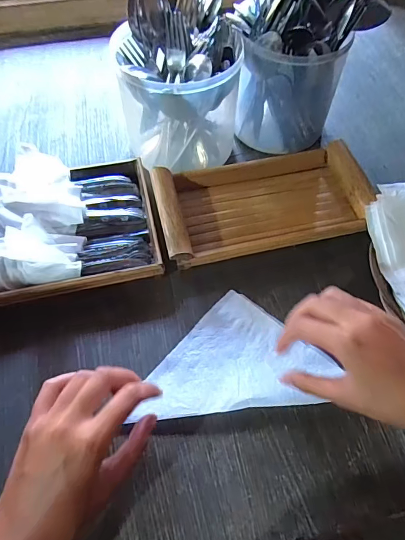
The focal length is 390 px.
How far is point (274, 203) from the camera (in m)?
0.444
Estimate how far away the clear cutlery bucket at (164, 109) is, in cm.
44.6
